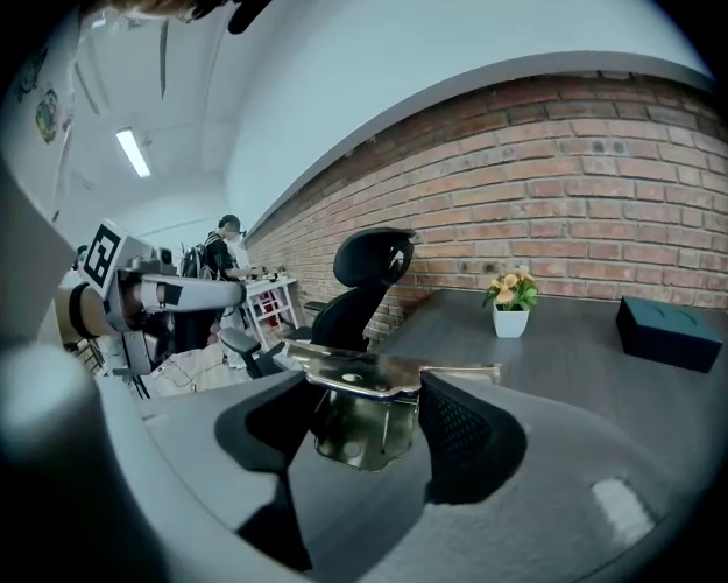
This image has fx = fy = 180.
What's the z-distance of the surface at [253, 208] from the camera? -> 162.9 centimeters
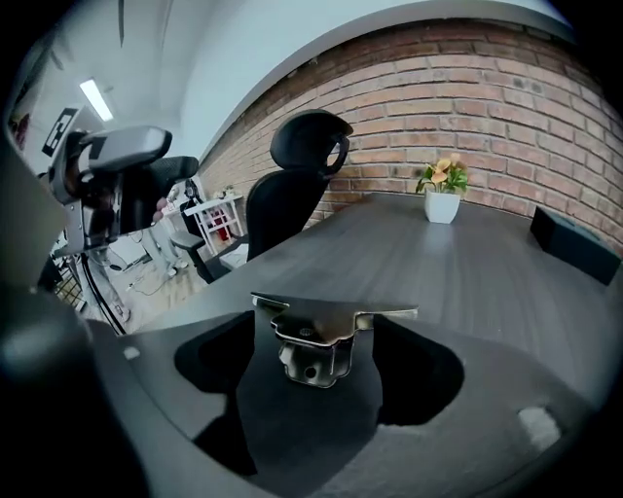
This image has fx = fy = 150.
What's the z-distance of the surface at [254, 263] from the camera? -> 24.3 centimeters
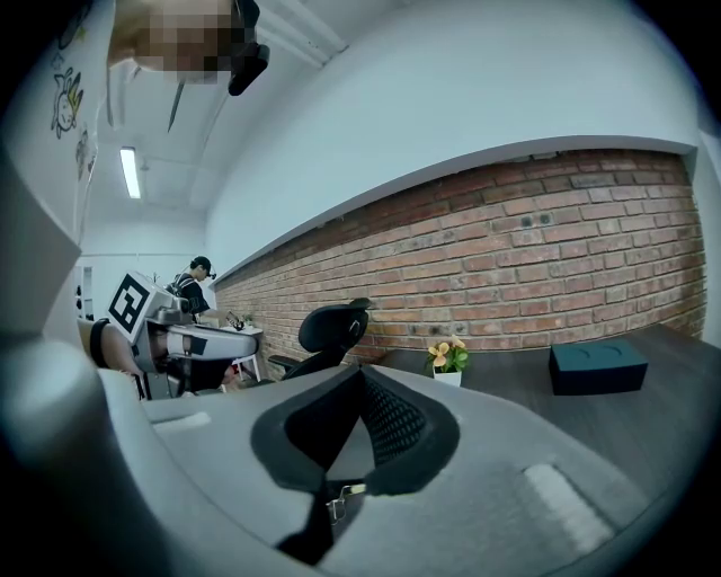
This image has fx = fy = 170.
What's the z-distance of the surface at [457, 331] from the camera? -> 57.7 centimeters
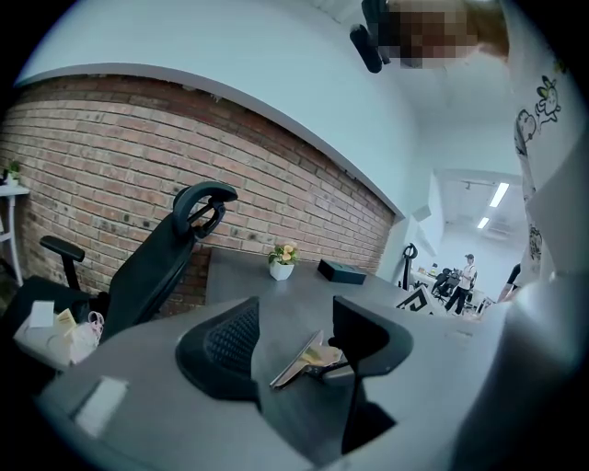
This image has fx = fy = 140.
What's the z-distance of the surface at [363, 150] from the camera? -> 76.0 centimeters
